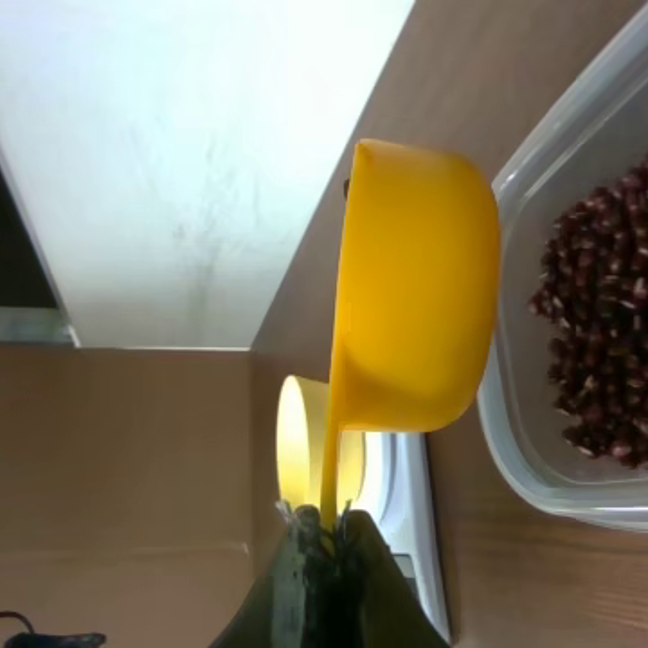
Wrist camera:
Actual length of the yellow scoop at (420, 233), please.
Best guess, 55 mm.
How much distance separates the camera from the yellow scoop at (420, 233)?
About 105 mm.
